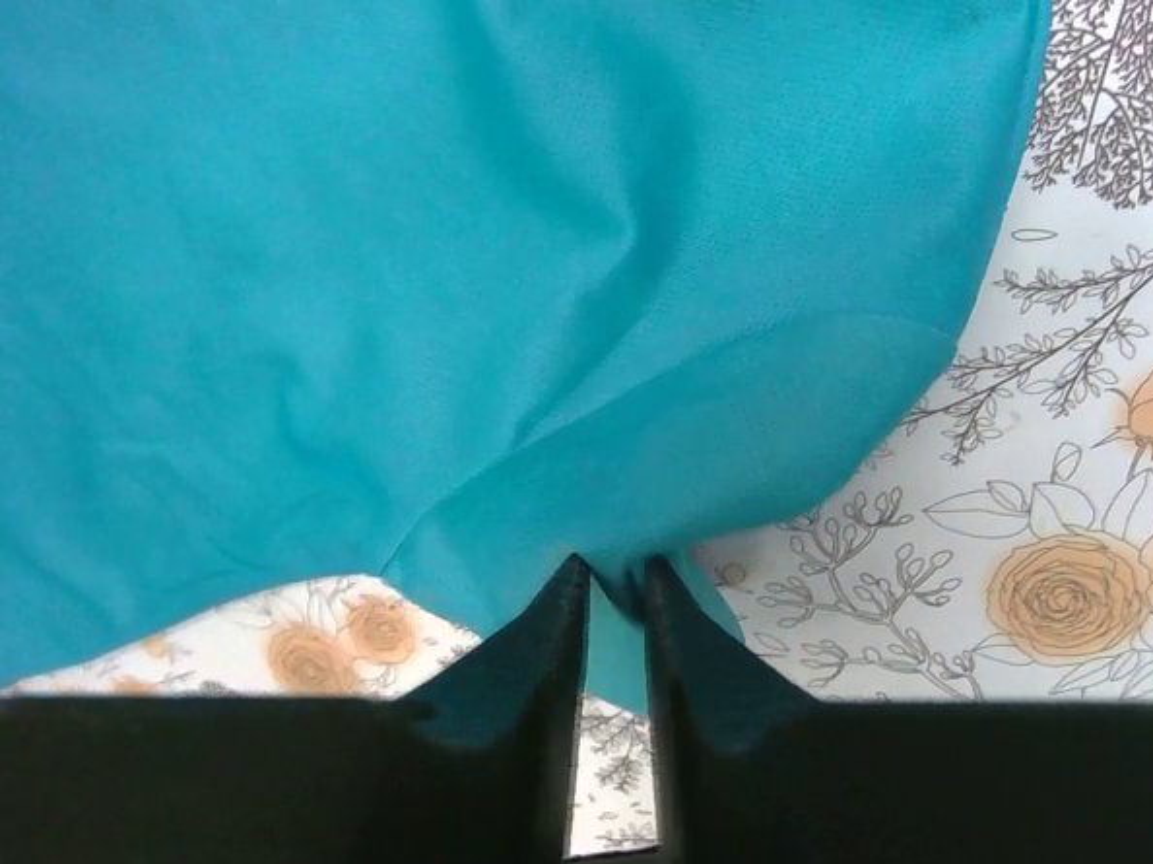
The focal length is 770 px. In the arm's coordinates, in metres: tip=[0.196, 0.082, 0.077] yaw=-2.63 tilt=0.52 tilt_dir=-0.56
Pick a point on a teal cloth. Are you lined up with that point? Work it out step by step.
Teal cloth: at (437, 296)
Going straight down, the gripper lands at: (666, 477)
Error right in the picture ≈ -0.071 m
Error up in the picture ≈ 0.037 m
Picture right, in the arm's axes = (cos(yaw), sin(yaw)) = (cos(-2.63), sin(-2.63)) = (-0.872, -0.490)
Picture up, in the arm's axes = (-sin(yaw), cos(yaw)) = (0.490, -0.872)
Move = error right * picture right + error up * picture up = -0.071 * (-0.872, -0.490) + 0.037 * (0.490, -0.872) = (0.080, 0.003) m
New position = tip + move = (0.196, 0.082) + (0.080, 0.003) = (0.276, 0.085) m
Length of the move = sqrt(0.080^2 + 0.003^2) = 0.080 m
Lined up (within 0.02 m)? 0.080 >= 0.02, so no
